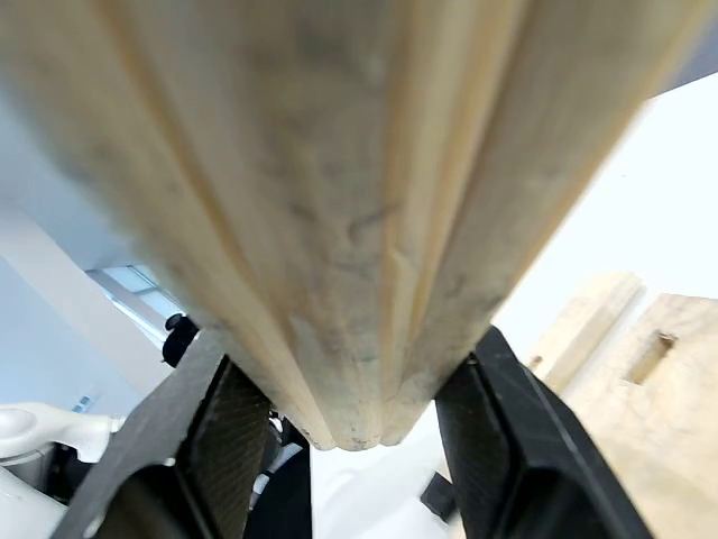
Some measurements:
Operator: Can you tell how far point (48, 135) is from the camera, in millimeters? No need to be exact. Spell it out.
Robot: Thirty-six millimetres.
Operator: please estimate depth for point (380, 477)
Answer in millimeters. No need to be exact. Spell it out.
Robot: Three hundred fifty-five millimetres.
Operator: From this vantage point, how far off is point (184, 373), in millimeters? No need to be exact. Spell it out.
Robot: Sixty-four millimetres.
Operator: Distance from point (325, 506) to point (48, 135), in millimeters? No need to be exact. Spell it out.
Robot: Four hundred forty-eight millimetres.
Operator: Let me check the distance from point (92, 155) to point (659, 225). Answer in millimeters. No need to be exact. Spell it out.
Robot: Four hundred two millimetres.
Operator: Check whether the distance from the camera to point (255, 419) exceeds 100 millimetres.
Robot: No.
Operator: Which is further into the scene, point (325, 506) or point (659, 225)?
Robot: Point (325, 506).
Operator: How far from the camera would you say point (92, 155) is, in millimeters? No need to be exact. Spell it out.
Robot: Thirty-eight millimetres.
